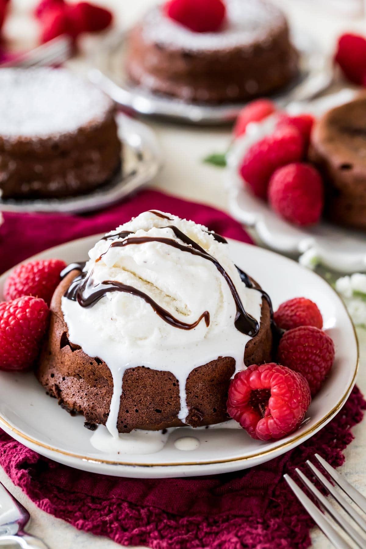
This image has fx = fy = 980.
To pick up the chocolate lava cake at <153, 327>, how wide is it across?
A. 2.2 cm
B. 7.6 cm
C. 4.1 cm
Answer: B. 7.6 cm
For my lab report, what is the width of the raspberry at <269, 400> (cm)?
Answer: 2.5 cm
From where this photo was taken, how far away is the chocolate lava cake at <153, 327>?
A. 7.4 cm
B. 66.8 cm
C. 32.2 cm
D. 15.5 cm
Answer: C. 32.2 cm
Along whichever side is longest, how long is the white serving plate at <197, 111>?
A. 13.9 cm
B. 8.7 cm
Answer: A. 13.9 cm
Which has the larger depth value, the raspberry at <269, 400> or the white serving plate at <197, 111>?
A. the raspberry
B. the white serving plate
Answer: B. the white serving plate
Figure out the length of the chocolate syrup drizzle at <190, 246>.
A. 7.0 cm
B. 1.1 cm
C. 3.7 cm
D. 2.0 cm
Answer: A. 7.0 cm
